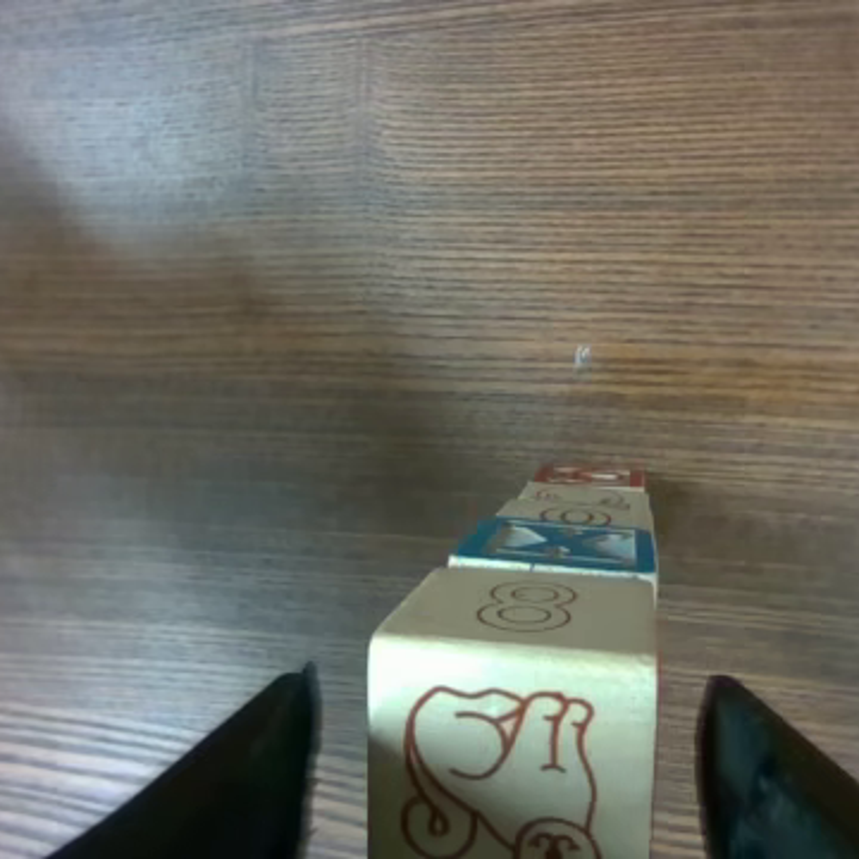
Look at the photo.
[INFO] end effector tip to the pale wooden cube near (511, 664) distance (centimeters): 1.9
